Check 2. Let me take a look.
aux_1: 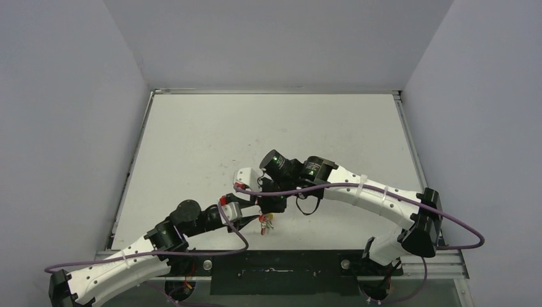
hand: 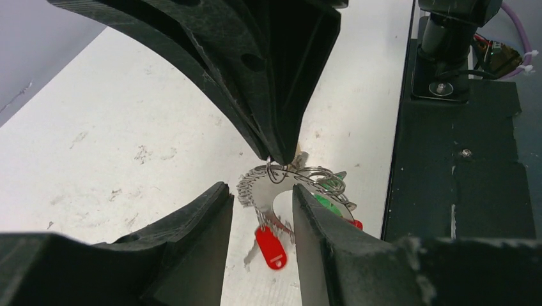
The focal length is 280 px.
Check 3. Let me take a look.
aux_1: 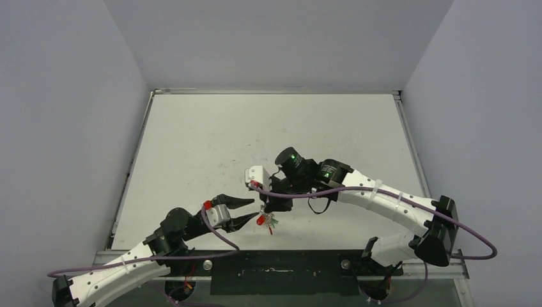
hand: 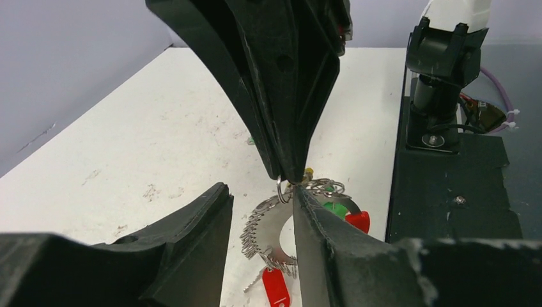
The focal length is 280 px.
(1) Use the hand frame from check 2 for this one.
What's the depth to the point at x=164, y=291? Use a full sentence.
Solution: Measured from the camera, the point at x=164, y=291 is 6.1cm away.
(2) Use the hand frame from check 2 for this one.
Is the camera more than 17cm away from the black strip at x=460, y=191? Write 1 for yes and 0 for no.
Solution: 1
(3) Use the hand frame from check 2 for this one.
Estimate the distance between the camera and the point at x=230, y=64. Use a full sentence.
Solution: The camera's distance to the point at x=230, y=64 comes out to 9.3cm.
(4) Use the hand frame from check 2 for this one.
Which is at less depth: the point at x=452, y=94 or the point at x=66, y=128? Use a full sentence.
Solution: Comparing how far the point at x=452, y=94 and the point at x=66, y=128 are from the camera, the nearer is the point at x=452, y=94.
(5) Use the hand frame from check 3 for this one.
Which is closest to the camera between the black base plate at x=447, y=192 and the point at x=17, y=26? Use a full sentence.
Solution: In the depth comparison of the black base plate at x=447, y=192 and the point at x=17, y=26, the closer one is the black base plate at x=447, y=192.
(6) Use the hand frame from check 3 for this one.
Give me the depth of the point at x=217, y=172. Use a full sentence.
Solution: Measured from the camera, the point at x=217, y=172 is 45.1cm away.
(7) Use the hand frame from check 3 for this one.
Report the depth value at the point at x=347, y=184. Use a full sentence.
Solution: The distance between the lens and the point at x=347, y=184 is 39.1cm.
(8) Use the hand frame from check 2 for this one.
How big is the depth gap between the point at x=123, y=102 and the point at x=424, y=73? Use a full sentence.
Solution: Compared with the point at x=424, y=73, the point at x=123, y=102 is farther from the lens by 10.5cm.
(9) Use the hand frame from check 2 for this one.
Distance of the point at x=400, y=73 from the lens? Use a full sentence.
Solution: The distance between the lens and the point at x=400, y=73 is 42.1cm.
